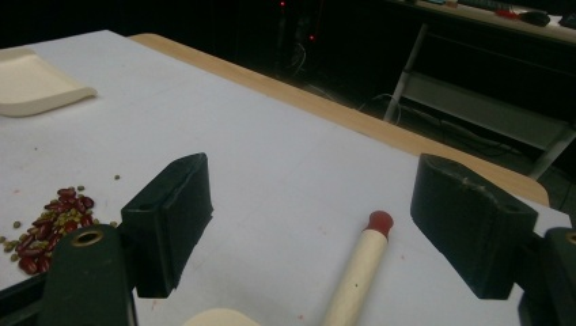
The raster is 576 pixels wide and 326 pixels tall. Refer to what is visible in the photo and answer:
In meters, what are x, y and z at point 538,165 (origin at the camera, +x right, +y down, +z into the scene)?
(1.219, 0.011, 1.422)

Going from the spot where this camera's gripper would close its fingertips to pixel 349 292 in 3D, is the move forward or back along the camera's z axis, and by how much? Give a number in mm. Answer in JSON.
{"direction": "forward", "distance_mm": 107}

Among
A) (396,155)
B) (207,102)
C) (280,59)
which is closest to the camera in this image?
(396,155)

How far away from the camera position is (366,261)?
0.785 ft

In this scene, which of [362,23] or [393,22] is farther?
[362,23]

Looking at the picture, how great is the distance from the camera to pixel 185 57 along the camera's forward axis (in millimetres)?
574

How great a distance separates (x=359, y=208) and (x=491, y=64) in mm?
1414

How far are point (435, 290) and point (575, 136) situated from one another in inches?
61.81

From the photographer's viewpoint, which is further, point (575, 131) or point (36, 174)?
point (575, 131)

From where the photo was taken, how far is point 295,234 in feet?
0.865

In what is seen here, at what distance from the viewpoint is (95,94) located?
39.4 cm

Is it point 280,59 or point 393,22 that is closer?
point 393,22

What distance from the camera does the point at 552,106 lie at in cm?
128.5

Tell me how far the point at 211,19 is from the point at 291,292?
141.1cm

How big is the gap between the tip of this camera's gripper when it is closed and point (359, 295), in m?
0.149

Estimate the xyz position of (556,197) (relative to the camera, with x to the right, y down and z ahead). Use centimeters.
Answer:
(132.4, 17.2, 144.4)

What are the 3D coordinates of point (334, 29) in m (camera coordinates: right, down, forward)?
(0.274, -0.775, 1.707)

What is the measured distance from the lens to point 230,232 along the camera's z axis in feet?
0.839

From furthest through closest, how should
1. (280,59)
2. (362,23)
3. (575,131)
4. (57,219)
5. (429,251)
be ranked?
(280,59) > (362,23) > (575,131) > (429,251) > (57,219)

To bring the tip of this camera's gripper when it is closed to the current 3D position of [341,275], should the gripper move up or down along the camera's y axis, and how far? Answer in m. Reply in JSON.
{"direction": "down", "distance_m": 0.085}

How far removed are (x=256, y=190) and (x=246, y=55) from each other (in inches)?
53.46

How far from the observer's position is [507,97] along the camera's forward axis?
1.350 m

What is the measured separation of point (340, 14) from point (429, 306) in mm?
1713

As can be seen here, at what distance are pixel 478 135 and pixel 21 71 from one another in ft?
5.818

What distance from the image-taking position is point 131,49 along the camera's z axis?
1.736 feet

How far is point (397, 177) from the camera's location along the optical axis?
1.137ft

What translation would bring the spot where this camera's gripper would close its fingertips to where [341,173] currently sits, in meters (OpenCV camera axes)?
(0.053, 0.005, 0.226)
